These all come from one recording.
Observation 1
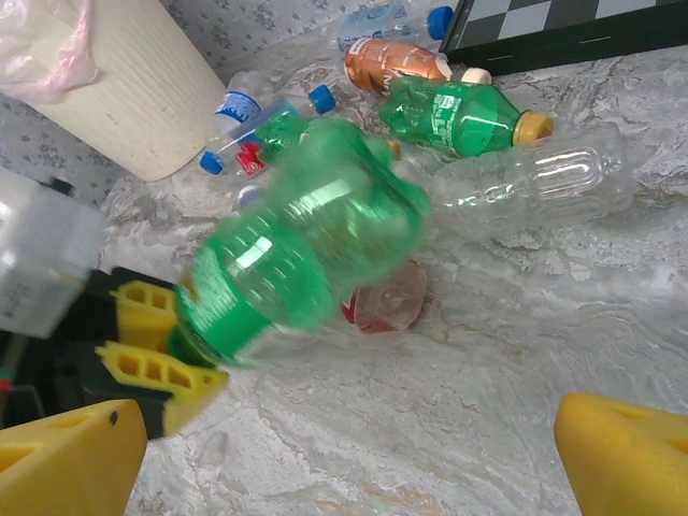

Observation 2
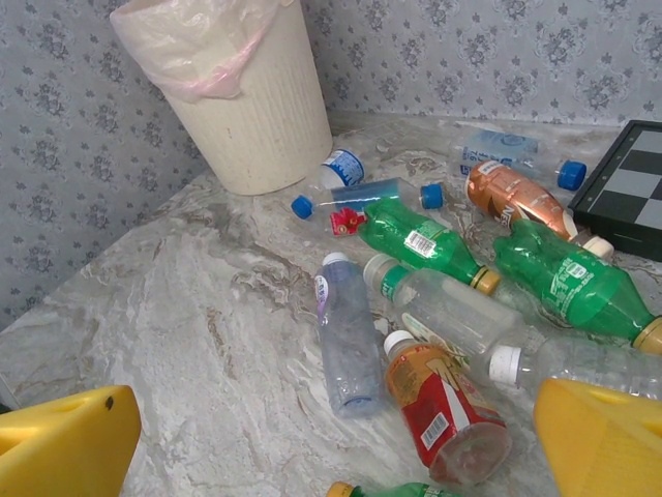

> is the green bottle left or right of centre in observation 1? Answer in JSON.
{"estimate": "right"}
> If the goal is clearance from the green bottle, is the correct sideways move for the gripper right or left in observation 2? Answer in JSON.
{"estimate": "left"}
